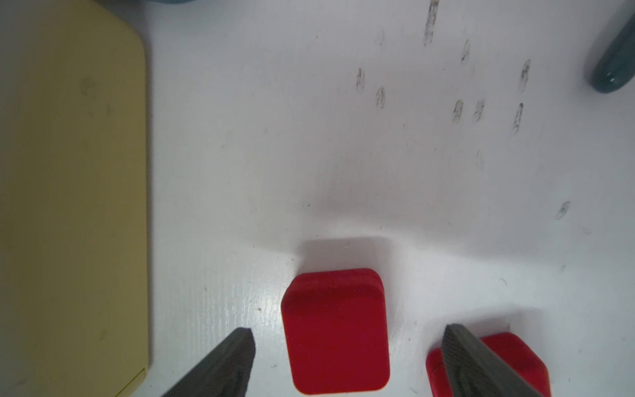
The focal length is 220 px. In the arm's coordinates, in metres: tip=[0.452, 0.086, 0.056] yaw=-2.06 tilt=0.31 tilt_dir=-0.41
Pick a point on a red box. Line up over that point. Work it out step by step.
Red box: at (335, 330)
Going straight down, the gripper lands at: (335, 309)
Error right in the image ≈ 0.000 m
Error up in the image ≈ -0.010 m
Image right, in the arm's axes = (cos(yaw), sin(yaw)) = (cos(-2.06), sin(-2.06)) = (-0.470, -0.883)
Image up, in the arm's axes = (-sin(yaw), cos(yaw)) = (0.883, -0.470)
Move = error right × image right + error up × image up = 0.000 × (-0.470, -0.883) + (-0.010) × (0.883, -0.470) = (-0.009, 0.005) m
New position = tip + move = (0.452, 0.086) + (-0.009, 0.005) = (0.443, 0.091) m
Length of the move = √((-0.009)² + 0.005²) = 0.010 m
Already lined up (within 0.02 m)? 0.010 < 0.02, so yes
